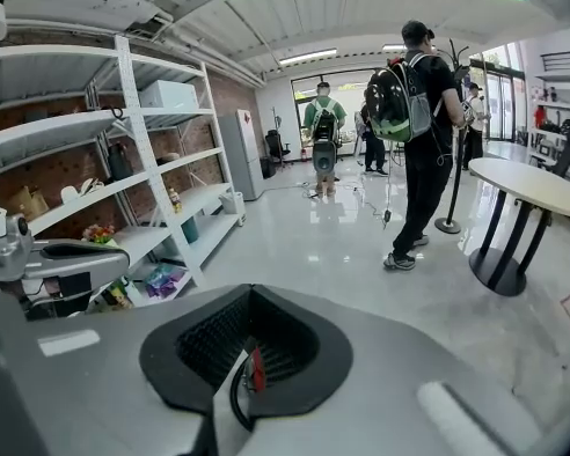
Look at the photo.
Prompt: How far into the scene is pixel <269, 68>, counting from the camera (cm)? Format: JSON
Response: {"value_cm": 374.7}

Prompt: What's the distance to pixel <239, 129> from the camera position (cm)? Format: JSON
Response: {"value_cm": 229.6}

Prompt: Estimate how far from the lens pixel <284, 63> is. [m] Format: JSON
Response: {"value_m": 2.695}

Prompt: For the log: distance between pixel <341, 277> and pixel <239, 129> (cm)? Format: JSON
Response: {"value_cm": 235.6}

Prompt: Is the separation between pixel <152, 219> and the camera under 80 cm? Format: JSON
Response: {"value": false}

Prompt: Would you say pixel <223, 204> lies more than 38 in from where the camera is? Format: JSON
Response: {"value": true}

